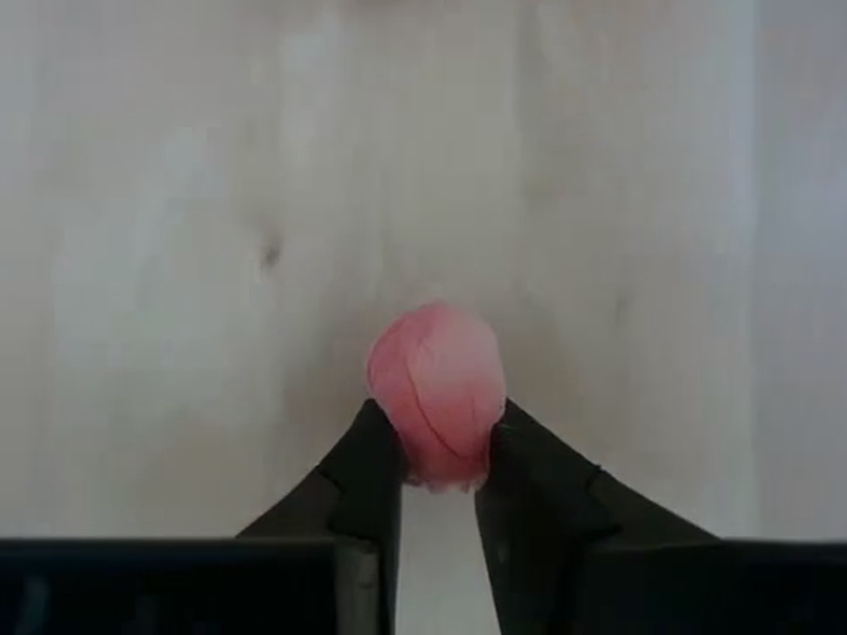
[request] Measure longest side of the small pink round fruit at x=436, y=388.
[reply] Roughly 3.2 cm.
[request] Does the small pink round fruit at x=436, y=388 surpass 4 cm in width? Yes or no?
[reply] no
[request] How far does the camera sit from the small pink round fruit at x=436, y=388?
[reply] 9.3 cm from the camera.
